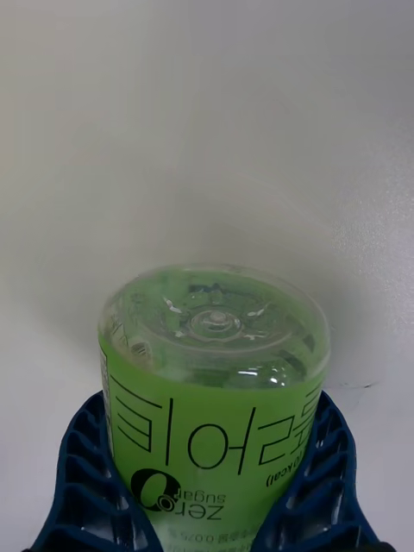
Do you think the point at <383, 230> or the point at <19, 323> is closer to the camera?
point at <383, 230>
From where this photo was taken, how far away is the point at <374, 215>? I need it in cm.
10.5
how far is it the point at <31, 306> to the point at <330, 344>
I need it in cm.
13.5
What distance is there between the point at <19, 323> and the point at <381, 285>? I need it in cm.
16.2
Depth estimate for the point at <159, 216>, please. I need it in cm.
12.6
